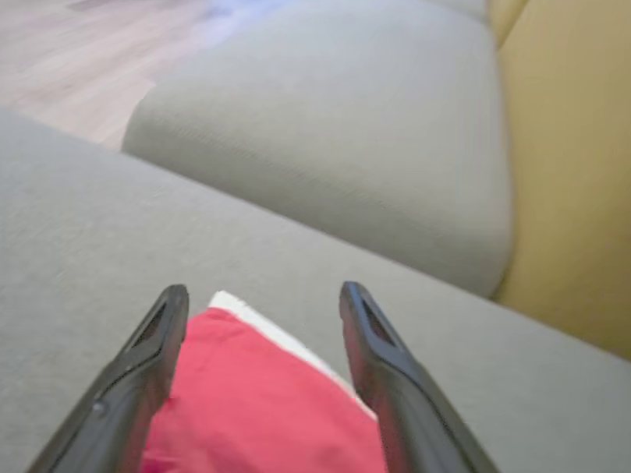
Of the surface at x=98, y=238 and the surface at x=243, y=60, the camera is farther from the surface at x=243, y=60.
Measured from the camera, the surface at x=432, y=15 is 1098mm away.
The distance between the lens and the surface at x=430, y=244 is 527mm.
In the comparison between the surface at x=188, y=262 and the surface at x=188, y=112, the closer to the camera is the surface at x=188, y=262.
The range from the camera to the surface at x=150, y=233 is 297mm.
